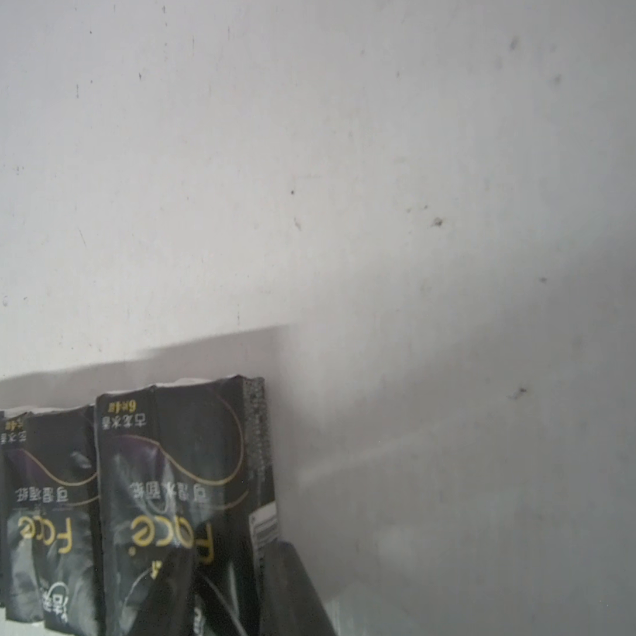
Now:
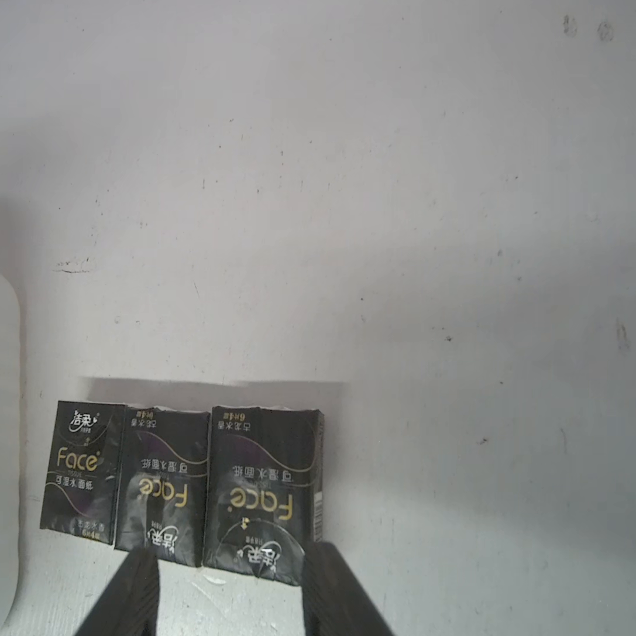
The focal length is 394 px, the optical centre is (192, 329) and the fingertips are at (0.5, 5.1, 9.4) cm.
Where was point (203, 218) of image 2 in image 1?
[84, 136]
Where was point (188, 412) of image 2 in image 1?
[65, 411]
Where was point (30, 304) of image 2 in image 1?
out of view
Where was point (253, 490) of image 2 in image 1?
[163, 516]
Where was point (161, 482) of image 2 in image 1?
[41, 519]
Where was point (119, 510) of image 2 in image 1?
[4, 560]
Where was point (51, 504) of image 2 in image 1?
out of view
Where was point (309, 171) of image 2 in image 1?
[204, 17]
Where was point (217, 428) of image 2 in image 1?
[102, 428]
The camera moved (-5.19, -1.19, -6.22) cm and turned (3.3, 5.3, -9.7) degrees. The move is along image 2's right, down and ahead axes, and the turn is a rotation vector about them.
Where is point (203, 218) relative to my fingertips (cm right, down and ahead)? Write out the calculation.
Same point in image 1: (84, 136)
Lens distortion: small
Without the rotation = (84, 136) rotated by (-3.3, -5.3, 9.7) degrees = (80, 140)
Shift in x = 80 - 203 = -123 px
Pixels from centre = 80 - 192 = -112 px
Depth = (focal length · move right - pixels from centre · move ahead) / shift = (394 · (-5.19) - (-112) · (-6.22)) / (-123) = (-2044.86 - 696.64) / (-123) = -2741.5 / (-123) = 22.3 cm
Right of the camera ≈ 0.7 cm
Down from the camera ≈ -5.9 cm
Offset = (right, down, depth) - fingertips = (0.7, -5.9, 22.3) - (0.5, 5.1, 9.4) = (0.2, -11.0, 12.9) cm
Would closing now pinch that exact spot? no
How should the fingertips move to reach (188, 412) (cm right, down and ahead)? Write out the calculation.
Same point in image 1: (65, 411)
Lens distortion: small
Without the rotation = (65, 411) rotated by (-3.3, -5.3, 9.7) degrees = (7, 411)
Shift in x = 7 - 188 = -181 px
Pixels from centre = 7 - 192 = -185 px
Depth = (focal length · move right - pixels from centre · move ahead) / shift = (394 · (-5.19) - (-185) · (-6.22)) / (-181) = (-2044.86 - 1150.7) / (-181) = -3195.56 / (-181) = 17.7 cm
Right of the camera ≈ -0.2 cm
Down from the camera ≈ 3.5 cm
Offset = (right, down, depth) - fingertips = (-0.2, 3.5, 17.7) - (0.5, 5.1, 9.4) = (-0.7, -1.6, 8.3) cm
Would closing now pinch that exact spot? no
